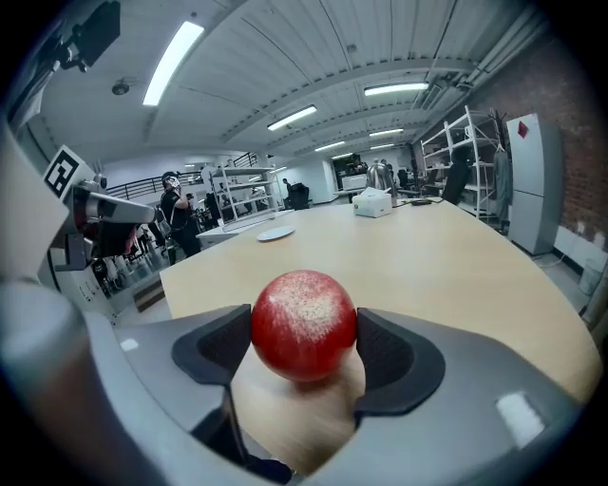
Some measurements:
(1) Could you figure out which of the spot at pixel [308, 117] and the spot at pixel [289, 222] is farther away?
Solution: the spot at pixel [308, 117]
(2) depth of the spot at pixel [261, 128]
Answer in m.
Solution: 3.26 meters
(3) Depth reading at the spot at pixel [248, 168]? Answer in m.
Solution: 3.35 meters
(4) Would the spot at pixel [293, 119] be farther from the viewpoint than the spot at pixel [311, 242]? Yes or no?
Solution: yes
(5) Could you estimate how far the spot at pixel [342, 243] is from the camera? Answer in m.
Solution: 0.34 meters
